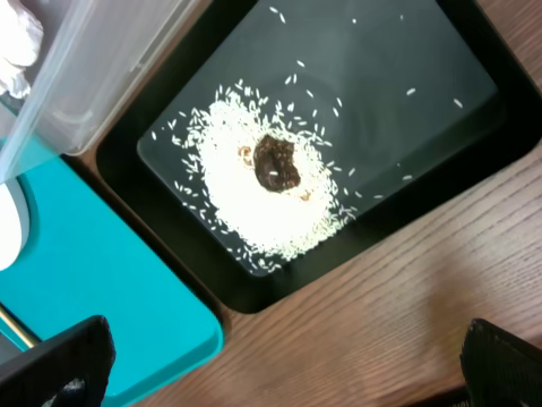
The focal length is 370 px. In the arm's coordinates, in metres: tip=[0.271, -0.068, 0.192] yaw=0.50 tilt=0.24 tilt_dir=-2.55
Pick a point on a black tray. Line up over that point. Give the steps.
Black tray: at (483, 140)
Going straight down, the gripper lands at: (351, 136)
Gap right in the picture ≈ 0.087 m
Gap up in the picture ≈ 0.005 m
Picture right, in the arm's axes = (cos(yaw), sin(yaw)) = (cos(0.50), sin(0.50)) = (0.878, 0.479)
Picture up, in the arm's axes = (-sin(yaw), cos(yaw)) = (-0.479, 0.878)
Move = gap right × picture right + gap up × picture up = 0.087 × (0.878, 0.479) + 0.005 × (-0.479, 0.878) = (0.074, 0.046) m
Target = tip + move = (0.271, -0.068) + (0.074, 0.046) = (0.345, -0.022) m
Length of the move = √(0.074² + 0.046²) = 0.087 m
Lined up before the move (within 0.02 m)? 0.087 ≥ 0.02, so no
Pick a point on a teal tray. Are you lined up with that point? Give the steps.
Teal tray: at (86, 272)
Going straight down, the gripper lands at: (351, 136)
Gap right in the picture ≈ -0.278 m
Gap up in the picture ≈ -0.177 m
Picture right, in the arm's axes = (cos(yaw), sin(yaw)) = (cos(0.50), sin(0.50)) = (0.878, 0.479)
Picture up, in the arm's axes = (-sin(yaw), cos(yaw)) = (-0.479, 0.878)
Move = gap right × picture right + gap up × picture up = -0.278 × (0.878, 0.479) + (-0.177) × (-0.479, 0.878) = (-0.159, -0.289) m
Target = tip + move = (0.271, -0.068) + (-0.159, -0.289) = (0.112, -0.357) m
Length of the move = √((-0.159)² + (-0.289)²) = 0.330 m
Lined up (within 0.02 m)? 0.330 ≥ 0.02, so no
